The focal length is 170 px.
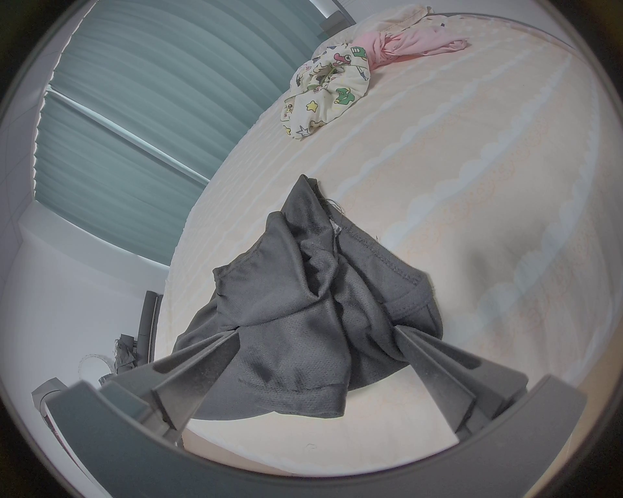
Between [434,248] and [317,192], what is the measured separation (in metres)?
0.131

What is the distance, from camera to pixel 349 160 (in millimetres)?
178

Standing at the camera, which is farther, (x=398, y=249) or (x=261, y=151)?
(x=261, y=151)

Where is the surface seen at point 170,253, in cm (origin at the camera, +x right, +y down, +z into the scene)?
(-194.8, 5.3, 190.6)

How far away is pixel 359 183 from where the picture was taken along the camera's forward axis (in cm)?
15.7

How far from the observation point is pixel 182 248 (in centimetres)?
81.4

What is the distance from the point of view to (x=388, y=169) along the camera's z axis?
0.457 ft

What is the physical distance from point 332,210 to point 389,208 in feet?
0.176

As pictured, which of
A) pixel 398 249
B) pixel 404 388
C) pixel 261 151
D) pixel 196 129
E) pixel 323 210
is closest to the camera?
pixel 404 388

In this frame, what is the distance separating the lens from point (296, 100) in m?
0.239

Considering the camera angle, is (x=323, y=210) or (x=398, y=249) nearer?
(x=398, y=249)

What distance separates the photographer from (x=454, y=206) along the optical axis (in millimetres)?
93

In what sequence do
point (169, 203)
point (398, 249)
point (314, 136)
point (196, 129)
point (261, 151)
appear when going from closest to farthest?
point (398, 249) → point (314, 136) → point (261, 151) → point (196, 129) → point (169, 203)

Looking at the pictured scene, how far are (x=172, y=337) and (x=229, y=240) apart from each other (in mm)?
429

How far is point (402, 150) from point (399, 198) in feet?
0.191

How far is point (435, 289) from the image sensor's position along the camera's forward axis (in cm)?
8.6

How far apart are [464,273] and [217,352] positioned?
14.1 cm

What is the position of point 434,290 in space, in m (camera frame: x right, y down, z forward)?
(0.075, 0.024, 0.086)

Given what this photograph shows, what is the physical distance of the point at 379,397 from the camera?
8.0cm

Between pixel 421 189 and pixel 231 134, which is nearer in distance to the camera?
pixel 421 189

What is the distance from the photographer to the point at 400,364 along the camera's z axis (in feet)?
0.266

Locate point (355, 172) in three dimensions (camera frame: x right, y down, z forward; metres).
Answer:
(0.047, -0.081, 0.166)

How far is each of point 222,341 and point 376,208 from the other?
0.474 feet
